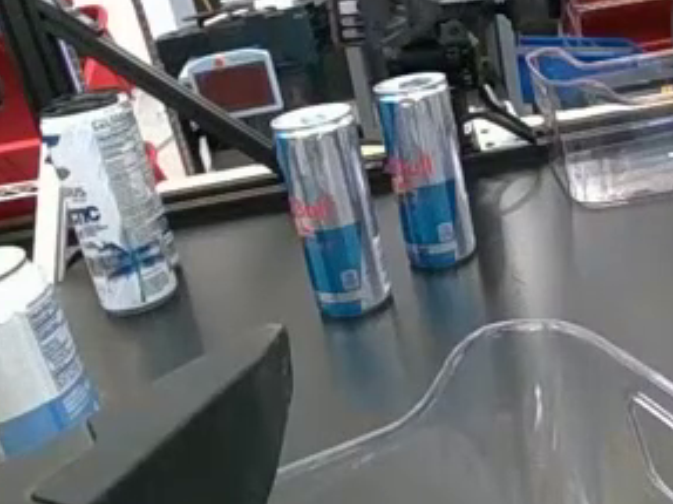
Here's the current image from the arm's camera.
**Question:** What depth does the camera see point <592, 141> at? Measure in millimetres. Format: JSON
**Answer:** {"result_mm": 603}

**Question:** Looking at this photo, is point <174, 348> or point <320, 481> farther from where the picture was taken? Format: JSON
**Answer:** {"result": "point <174, 348>"}

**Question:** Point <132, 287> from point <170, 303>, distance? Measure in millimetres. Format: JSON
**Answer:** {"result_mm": 31}

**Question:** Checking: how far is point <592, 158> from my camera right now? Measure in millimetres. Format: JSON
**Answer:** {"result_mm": 609}

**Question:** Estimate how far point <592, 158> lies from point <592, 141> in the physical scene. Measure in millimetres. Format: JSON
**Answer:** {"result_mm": 14}

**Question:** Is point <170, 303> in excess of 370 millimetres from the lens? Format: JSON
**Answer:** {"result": true}

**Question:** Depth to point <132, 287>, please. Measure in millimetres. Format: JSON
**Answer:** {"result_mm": 622}

